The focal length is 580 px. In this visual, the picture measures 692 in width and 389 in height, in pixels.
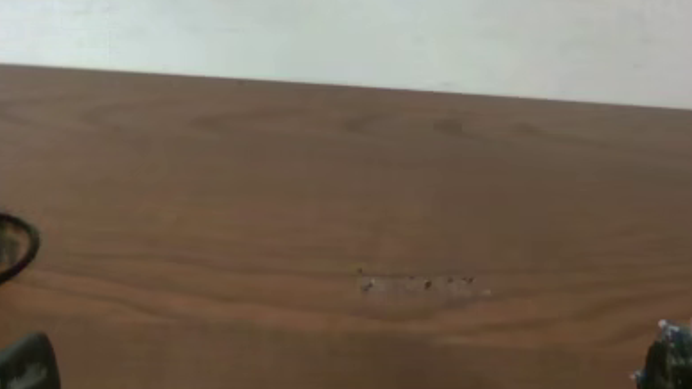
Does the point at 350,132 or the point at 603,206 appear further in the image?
the point at 350,132

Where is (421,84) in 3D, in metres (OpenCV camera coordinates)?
(0.082, -0.118, 0.620)

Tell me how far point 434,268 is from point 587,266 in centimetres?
10.5

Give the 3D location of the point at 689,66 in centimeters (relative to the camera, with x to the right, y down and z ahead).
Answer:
(35.9, -13.3, 59.9)

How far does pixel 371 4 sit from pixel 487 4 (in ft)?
0.38

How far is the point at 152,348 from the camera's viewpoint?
0.31 metres

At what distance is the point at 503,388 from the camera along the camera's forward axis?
301 millimetres

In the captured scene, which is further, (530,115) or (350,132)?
(530,115)

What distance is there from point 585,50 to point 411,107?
0.19 metres

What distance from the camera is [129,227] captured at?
393 mm

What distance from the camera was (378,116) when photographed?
560 mm

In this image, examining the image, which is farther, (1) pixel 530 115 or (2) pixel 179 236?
(1) pixel 530 115

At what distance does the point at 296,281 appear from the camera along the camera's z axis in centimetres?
35.9

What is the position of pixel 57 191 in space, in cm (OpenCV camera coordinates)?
(-21.1, -0.2, 42.2)

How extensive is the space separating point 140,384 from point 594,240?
312 millimetres

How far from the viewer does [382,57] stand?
605 millimetres

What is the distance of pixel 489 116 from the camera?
57.4cm

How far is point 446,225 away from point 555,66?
0.29m

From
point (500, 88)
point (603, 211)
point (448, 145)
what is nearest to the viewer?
point (603, 211)

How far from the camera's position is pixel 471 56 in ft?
1.97

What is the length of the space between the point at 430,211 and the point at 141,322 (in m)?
0.21

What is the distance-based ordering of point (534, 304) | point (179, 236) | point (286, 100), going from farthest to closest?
point (286, 100)
point (179, 236)
point (534, 304)

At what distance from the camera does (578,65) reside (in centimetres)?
60.2
